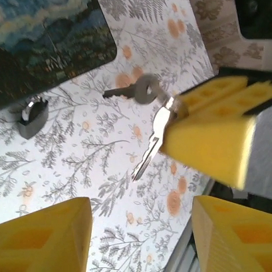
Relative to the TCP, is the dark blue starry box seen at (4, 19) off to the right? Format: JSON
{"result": false}

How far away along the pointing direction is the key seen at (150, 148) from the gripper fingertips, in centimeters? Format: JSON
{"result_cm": 3.2}

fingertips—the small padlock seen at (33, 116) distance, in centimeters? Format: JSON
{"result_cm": 16.1}

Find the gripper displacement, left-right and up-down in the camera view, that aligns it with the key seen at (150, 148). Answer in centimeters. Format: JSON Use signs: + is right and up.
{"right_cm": 0.3, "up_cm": 0.4}

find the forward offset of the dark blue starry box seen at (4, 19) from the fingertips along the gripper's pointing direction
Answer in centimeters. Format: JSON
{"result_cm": 10.7}

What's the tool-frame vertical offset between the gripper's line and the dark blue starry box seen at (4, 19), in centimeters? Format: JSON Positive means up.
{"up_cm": 5.3}

